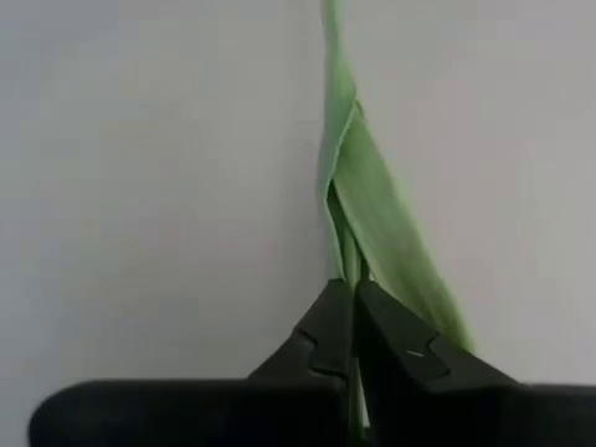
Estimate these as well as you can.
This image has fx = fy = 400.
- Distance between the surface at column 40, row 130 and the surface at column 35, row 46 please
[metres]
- Approx. 0.036 m
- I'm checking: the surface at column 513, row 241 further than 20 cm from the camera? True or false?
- False
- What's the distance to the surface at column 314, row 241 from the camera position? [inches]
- Approx. 6.0 in
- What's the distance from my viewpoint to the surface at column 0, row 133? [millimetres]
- Approx. 159 mm
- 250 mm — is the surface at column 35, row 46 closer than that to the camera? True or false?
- True
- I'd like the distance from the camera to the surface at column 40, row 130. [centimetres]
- Approx. 16.0 cm
